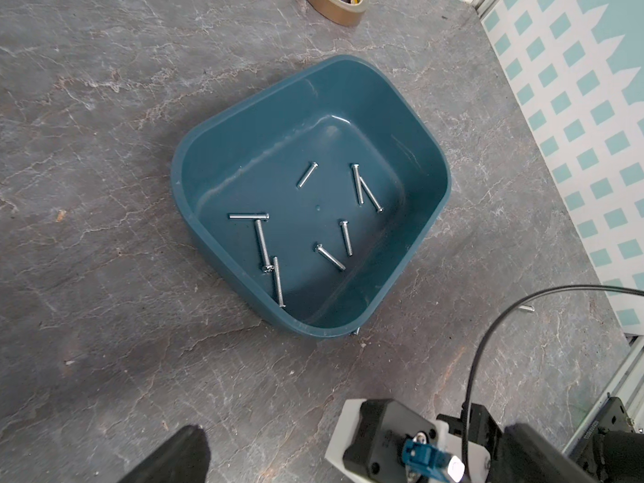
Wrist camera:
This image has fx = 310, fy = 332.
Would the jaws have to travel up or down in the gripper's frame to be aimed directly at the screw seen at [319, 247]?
Down.

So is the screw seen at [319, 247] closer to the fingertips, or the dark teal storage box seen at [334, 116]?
The screw.

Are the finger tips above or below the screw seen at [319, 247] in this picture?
Below.

